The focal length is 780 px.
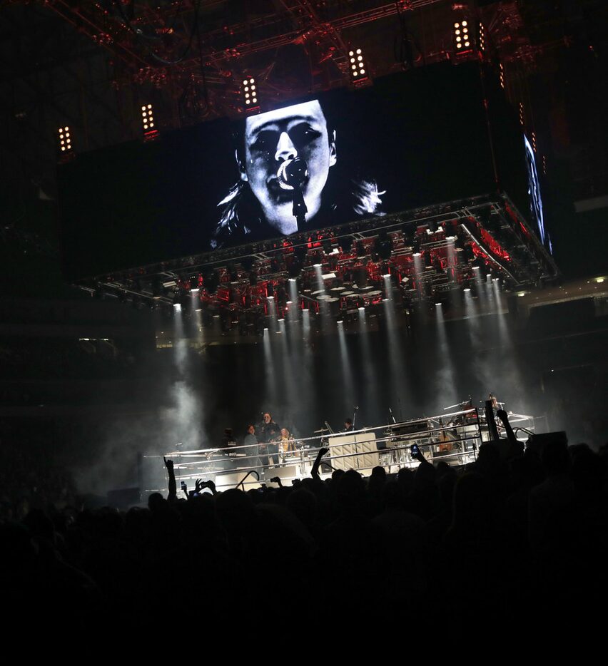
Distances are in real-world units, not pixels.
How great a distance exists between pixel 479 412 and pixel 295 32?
7.56 meters

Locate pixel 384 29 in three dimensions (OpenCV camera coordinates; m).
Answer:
(1.55, -5.83, 15.05)

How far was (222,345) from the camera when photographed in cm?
2270

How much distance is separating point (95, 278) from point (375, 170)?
504 centimetres

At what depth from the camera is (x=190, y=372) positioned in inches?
902

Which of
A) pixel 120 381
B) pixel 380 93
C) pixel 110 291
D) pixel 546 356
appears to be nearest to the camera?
pixel 380 93

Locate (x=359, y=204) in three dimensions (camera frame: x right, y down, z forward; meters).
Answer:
(0.80, -1.86, 11.33)

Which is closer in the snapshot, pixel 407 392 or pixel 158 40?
pixel 158 40

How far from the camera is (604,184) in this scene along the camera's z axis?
57.4 feet

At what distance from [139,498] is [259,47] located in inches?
335

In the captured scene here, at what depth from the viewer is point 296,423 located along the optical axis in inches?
874

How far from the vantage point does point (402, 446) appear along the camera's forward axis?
11664 mm

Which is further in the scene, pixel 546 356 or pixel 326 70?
pixel 546 356

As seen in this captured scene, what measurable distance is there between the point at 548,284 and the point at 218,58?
9.16 m

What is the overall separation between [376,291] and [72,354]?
1038cm

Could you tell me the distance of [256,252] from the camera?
12.4 meters

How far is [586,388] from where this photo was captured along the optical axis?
18734 millimetres

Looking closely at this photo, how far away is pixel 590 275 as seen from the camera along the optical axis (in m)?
17.9

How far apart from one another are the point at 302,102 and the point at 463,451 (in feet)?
19.6

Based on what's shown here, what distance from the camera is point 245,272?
44.3 ft

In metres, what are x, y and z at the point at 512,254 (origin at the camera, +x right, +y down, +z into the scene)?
(3.75, -1.41, 14.16)

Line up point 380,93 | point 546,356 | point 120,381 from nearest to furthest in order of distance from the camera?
point 380,93 < point 546,356 < point 120,381

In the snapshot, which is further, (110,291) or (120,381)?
(120,381)
